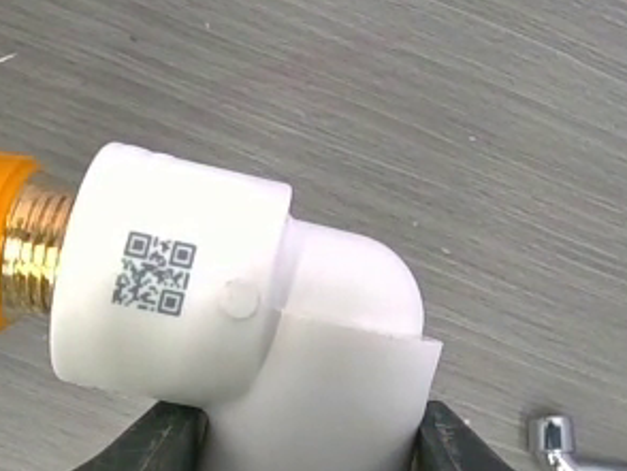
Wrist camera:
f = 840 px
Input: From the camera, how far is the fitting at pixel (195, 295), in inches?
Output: 4.6
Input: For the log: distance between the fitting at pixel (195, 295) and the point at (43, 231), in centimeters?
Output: 2.5
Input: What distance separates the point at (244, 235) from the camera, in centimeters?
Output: 12.2
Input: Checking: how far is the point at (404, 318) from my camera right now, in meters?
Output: 0.126
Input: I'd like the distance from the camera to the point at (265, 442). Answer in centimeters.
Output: 12.5
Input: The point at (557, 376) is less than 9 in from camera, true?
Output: no
